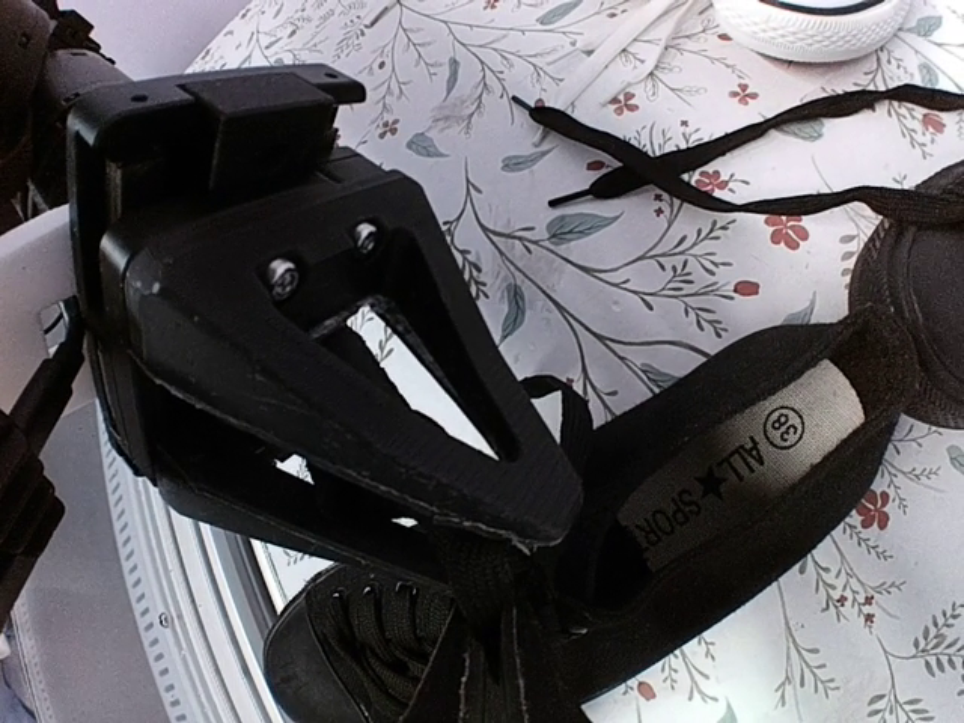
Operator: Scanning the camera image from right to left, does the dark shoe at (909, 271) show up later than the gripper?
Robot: no
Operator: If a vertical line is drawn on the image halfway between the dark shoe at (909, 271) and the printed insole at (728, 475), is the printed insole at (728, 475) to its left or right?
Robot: left
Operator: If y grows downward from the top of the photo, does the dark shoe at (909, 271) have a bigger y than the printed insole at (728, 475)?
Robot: no
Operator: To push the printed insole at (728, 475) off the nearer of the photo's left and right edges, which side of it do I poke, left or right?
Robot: left
